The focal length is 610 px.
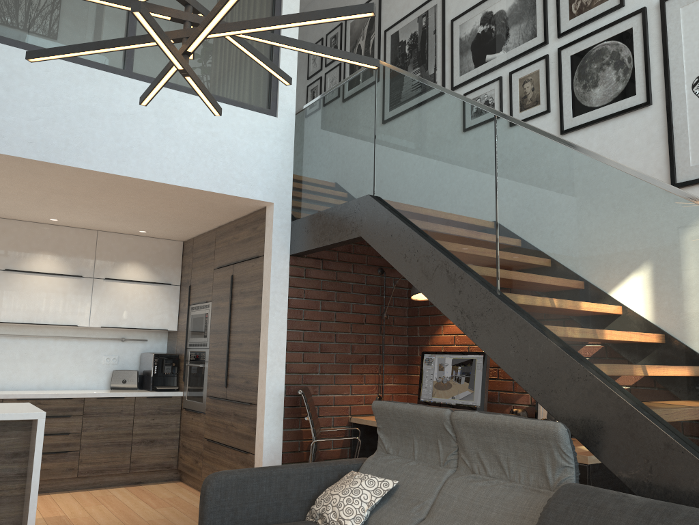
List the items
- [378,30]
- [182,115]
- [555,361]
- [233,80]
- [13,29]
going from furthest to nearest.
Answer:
[378,30]
[233,80]
[182,115]
[13,29]
[555,361]

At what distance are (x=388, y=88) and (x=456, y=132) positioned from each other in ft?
2.62

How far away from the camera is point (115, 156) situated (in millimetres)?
4089

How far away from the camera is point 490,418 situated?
2.69 metres

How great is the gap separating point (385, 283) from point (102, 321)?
2828 mm

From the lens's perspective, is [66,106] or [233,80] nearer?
[66,106]

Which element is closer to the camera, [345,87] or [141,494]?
[345,87]

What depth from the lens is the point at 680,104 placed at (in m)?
3.50

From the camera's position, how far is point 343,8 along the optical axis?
5.13 feet

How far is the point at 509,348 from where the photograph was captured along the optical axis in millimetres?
2842

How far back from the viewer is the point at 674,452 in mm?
2172

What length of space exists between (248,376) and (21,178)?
85.6 inches

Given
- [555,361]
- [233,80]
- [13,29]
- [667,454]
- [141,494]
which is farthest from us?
[141,494]

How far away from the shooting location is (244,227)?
5149 mm

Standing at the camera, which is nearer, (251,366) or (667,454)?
(667,454)

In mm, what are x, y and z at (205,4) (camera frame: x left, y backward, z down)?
(1109, -4648, -1979)

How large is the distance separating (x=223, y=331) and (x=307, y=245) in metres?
1.31

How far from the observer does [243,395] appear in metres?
4.82

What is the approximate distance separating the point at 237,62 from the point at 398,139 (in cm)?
170

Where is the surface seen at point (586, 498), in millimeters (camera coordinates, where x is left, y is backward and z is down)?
(-850, -2177, 848)

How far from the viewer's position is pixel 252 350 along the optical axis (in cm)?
476

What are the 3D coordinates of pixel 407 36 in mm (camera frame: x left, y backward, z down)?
(-556, -5771, -2151)

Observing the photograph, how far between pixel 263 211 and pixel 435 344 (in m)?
1.79
